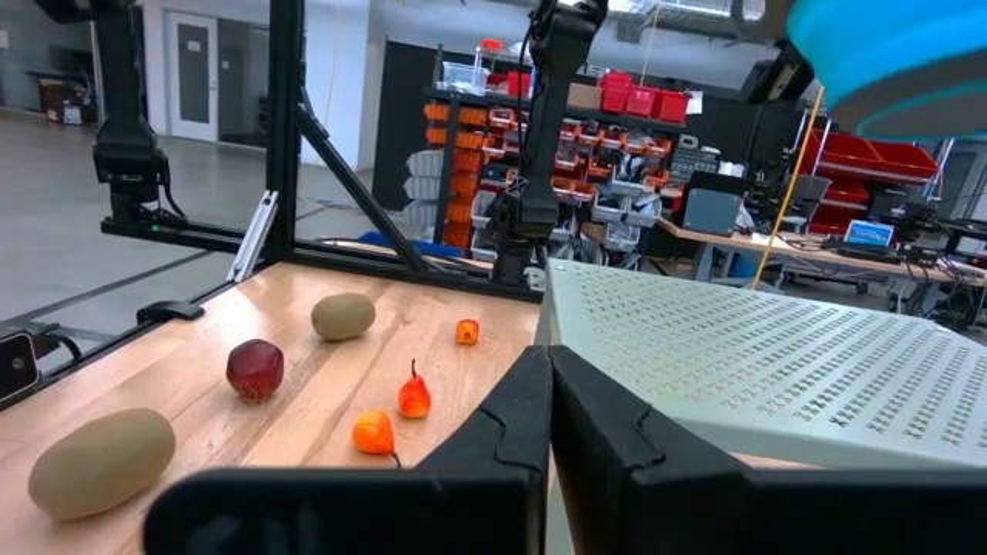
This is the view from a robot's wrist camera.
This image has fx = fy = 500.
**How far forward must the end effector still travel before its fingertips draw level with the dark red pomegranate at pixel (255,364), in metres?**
0.260 metres forward.

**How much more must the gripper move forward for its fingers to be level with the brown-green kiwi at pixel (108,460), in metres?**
Roughly 0.131 metres.

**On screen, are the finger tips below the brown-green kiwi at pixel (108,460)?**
No.

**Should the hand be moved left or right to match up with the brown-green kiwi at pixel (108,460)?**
Left for the brown-green kiwi at pixel (108,460).

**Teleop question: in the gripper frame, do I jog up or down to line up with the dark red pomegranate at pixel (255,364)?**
It's down in the gripper's frame.

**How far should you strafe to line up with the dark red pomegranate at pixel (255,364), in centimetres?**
20.8 centimetres left, approximately.

